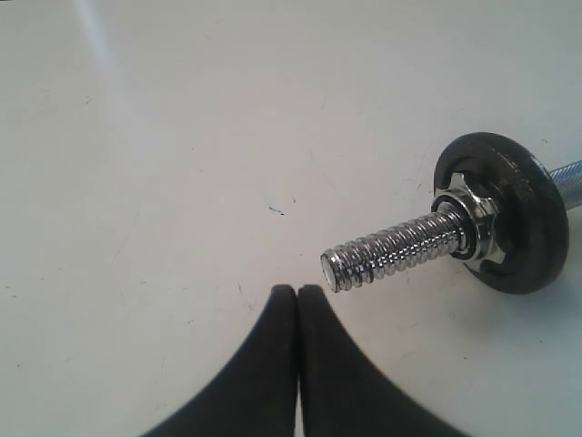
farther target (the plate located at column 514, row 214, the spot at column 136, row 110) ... the spot at column 136, row 110
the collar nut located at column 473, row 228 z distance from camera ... 9 inches
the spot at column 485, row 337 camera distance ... 10 inches
